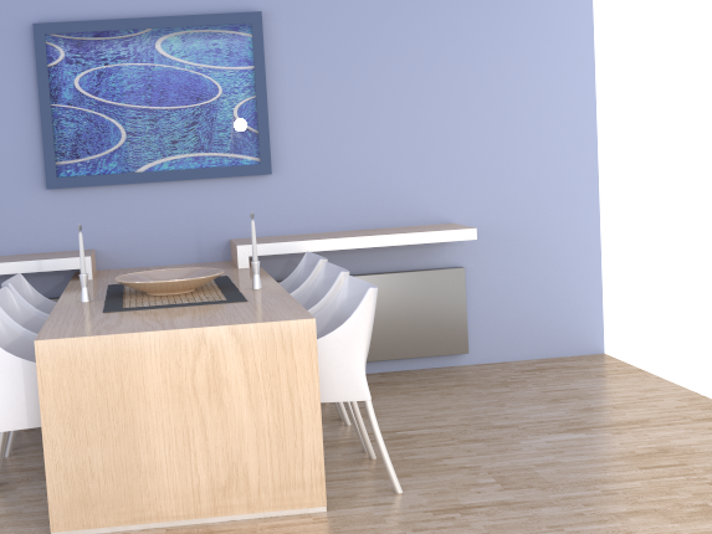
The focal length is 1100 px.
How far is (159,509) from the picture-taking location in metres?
3.93

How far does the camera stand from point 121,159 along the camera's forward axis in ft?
19.7

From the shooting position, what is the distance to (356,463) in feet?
15.2

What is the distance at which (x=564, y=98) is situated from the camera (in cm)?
651

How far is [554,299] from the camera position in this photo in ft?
21.7

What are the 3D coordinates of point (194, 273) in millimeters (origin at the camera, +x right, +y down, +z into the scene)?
(-753, 32, 5097)

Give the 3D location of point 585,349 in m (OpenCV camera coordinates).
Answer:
(1.35, 0.49, 6.69)

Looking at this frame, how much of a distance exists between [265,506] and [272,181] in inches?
103

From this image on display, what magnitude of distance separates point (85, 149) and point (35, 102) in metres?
0.38

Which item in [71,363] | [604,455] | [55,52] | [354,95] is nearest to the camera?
[71,363]

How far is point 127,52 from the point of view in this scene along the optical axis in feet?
19.5

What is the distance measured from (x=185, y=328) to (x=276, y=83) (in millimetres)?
2621

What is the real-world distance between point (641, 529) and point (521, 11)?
3531 mm

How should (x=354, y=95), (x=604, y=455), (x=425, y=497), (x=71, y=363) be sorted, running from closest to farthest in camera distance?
(x=71, y=363) < (x=425, y=497) < (x=604, y=455) < (x=354, y=95)

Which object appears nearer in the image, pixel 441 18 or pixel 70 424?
pixel 70 424

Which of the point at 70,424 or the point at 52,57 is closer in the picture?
the point at 70,424

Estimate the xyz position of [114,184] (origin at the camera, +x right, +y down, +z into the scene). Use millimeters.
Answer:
(-1331, -457, 5997)

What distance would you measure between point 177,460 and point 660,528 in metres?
1.66

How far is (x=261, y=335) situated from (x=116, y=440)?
0.64 meters

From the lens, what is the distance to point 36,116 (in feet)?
19.5

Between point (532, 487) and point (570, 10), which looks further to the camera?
point (570, 10)

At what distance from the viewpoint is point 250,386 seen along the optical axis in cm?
395

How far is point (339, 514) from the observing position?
13.2 ft
